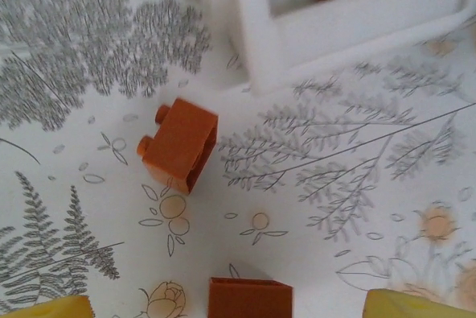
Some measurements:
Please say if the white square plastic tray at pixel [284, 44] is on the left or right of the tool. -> right
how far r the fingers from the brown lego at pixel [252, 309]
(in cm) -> 2.4
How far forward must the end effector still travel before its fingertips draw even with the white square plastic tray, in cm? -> 7.1
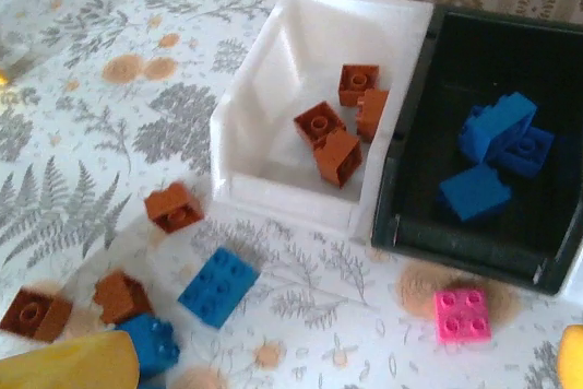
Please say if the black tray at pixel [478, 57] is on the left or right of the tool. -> right
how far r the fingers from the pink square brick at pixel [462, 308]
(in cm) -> 19.6
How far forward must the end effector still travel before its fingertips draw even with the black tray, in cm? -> 27.7
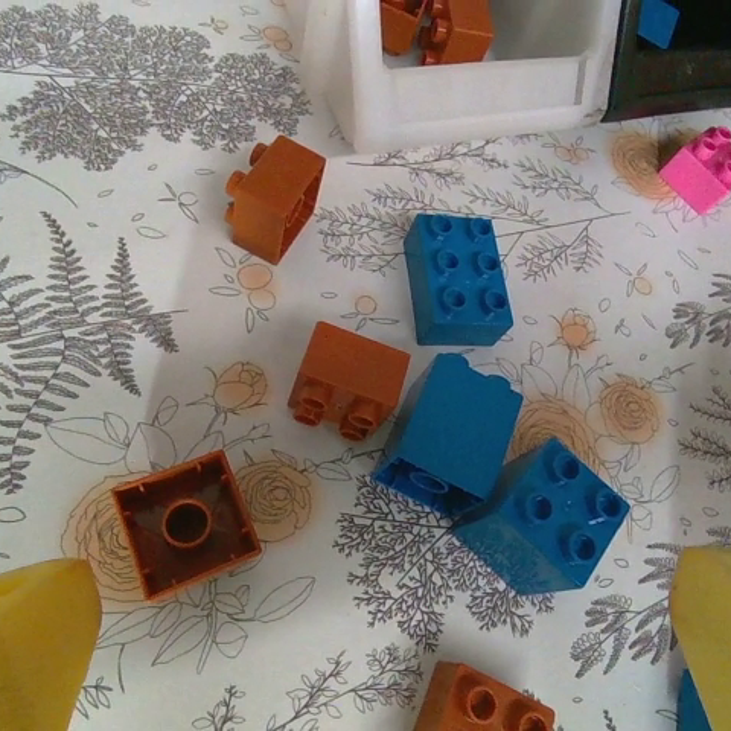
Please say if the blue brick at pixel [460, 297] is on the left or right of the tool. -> right
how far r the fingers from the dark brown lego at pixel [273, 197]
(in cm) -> 14.5
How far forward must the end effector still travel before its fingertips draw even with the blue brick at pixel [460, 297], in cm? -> 13.5
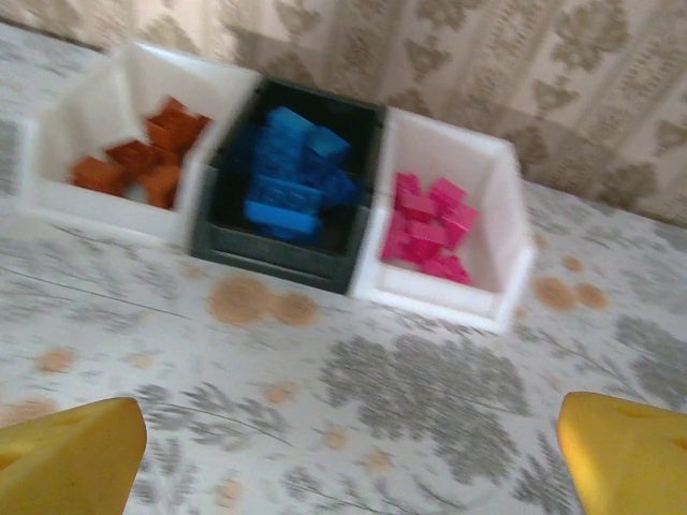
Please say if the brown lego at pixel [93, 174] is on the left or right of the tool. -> left
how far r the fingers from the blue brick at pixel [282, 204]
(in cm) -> 23.6
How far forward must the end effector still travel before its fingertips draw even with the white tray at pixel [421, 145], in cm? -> 33.2
